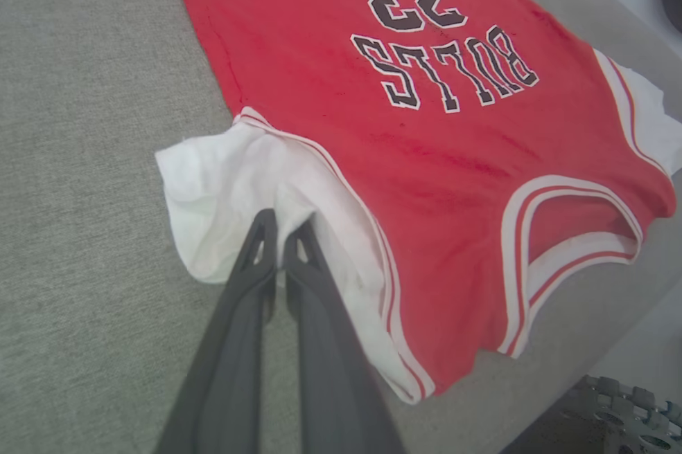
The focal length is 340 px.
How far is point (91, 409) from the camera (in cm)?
12.6
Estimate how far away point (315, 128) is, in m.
0.20
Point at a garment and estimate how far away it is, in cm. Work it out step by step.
Pixel: (441, 109)
Edge pixels: (190, 15), (563, 278)
Size in the image = √((563 - 190)² + (278 - 15)²) = 456 px
True size ≈ 29.3 cm
Depth = focal length · true size / size in the image = 340 · 29.3 / 456 = 21.8 cm
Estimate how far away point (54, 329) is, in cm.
13.2
